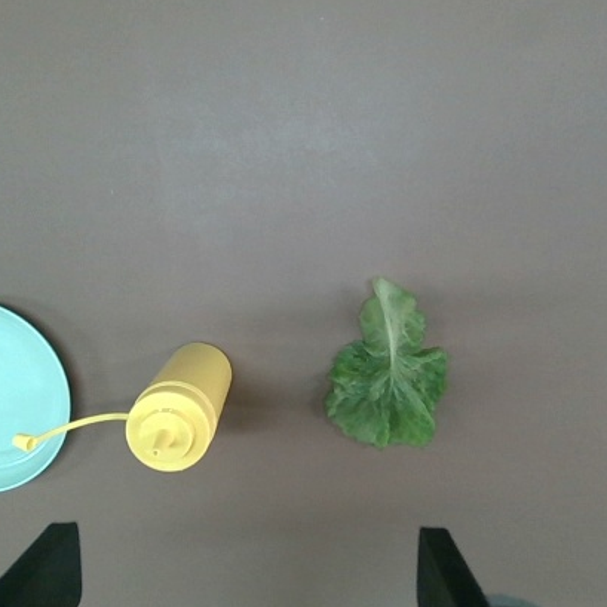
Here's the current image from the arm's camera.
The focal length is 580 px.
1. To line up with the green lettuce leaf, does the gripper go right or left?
right
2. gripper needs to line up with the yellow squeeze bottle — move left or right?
left
